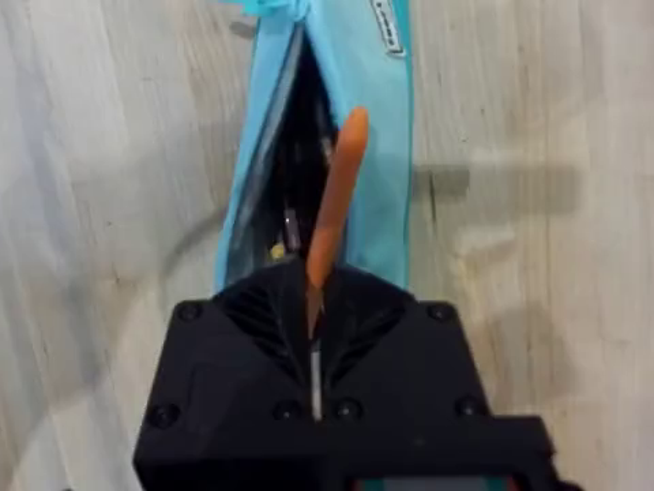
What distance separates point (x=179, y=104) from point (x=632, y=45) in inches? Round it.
10 inches
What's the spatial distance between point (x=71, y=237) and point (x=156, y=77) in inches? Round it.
5 inches
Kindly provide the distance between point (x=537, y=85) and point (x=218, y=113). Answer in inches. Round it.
7 inches
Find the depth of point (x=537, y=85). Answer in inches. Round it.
11 inches
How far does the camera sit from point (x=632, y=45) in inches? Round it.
11 inches
